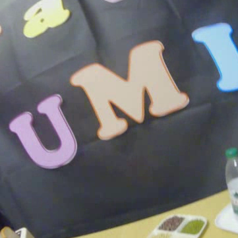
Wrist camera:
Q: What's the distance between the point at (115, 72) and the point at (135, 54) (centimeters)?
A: 10.7
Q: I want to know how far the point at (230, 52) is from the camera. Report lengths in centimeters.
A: 72.0
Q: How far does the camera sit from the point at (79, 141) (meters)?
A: 0.845
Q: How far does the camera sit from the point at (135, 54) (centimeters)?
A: 79.2
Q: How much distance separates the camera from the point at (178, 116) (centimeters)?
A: 77.4
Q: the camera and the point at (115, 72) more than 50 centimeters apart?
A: Yes
